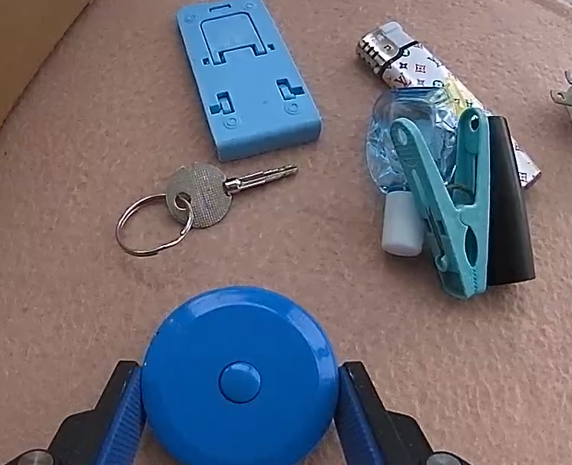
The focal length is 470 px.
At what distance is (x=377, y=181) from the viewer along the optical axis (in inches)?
5.83

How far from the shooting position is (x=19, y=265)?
0.455 feet

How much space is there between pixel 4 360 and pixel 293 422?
9.3 cm

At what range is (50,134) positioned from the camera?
158 millimetres

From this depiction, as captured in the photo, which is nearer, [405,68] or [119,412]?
[119,412]

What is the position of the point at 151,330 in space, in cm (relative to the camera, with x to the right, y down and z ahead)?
(-3.9, 2.9, 13.4)

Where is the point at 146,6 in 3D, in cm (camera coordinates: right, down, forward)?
(-5.9, -9.9, 18.4)

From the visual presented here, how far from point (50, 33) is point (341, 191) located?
13.0cm

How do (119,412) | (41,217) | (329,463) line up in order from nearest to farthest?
(119,412), (329,463), (41,217)

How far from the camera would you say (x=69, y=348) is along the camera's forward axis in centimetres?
13.0

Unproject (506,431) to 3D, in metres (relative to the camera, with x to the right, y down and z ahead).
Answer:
(0.069, 0.060, 0.126)

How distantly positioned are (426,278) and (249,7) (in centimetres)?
12.6

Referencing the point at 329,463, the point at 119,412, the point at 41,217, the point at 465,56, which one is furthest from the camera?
the point at 465,56

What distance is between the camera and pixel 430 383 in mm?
131

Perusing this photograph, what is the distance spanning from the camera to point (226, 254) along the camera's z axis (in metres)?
0.143

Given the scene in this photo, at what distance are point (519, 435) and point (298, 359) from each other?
7.9 cm

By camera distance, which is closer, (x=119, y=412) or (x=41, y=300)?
(x=119, y=412)

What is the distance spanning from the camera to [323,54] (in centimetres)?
17.5

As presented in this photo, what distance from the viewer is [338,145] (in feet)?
0.524

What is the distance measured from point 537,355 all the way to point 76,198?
16.1cm

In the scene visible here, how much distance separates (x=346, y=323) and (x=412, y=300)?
0.022 metres

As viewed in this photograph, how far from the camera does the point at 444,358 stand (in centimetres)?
13.4
